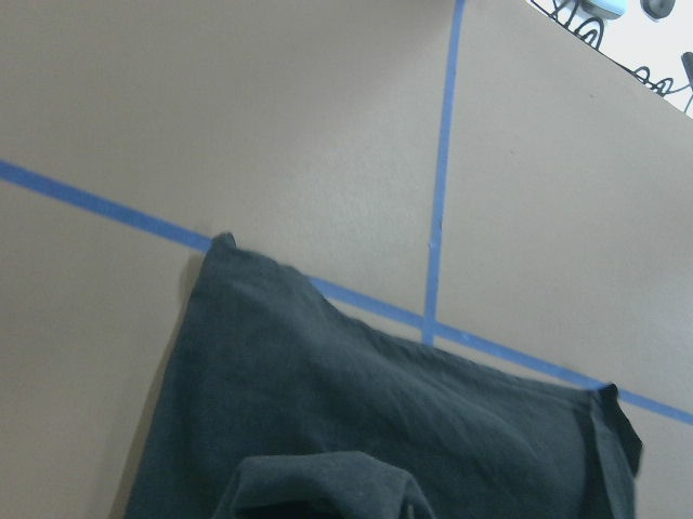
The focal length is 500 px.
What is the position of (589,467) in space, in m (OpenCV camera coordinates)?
(0.183, 0.155, 0.380)

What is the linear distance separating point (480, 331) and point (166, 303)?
0.755 feet

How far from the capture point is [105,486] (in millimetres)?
239

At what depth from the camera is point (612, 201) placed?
52.8cm

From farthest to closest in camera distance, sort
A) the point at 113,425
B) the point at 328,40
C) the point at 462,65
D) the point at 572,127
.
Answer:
the point at 572,127 > the point at 462,65 > the point at 328,40 > the point at 113,425

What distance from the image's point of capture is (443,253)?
39.1 cm

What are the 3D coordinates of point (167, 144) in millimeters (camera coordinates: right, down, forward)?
(-110, -72, 308)

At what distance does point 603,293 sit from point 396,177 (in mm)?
238

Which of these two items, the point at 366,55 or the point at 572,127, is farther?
the point at 572,127

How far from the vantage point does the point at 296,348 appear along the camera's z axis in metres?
0.297

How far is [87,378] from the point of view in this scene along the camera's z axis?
24.9cm

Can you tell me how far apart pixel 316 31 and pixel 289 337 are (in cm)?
24.8

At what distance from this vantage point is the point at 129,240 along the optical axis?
0.279 meters

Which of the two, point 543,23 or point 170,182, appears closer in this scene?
point 170,182

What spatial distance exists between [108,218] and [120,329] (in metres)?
0.062

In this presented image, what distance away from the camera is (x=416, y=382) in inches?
12.95

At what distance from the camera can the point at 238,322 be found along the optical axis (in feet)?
0.943

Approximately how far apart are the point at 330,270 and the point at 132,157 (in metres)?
0.139

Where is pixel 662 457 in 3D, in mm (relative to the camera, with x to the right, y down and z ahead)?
(279, 173, 443)

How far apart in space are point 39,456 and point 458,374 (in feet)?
0.806

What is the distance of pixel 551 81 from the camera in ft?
1.775

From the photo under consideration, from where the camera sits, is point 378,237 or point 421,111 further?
point 421,111

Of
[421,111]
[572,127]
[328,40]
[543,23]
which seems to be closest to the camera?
[328,40]
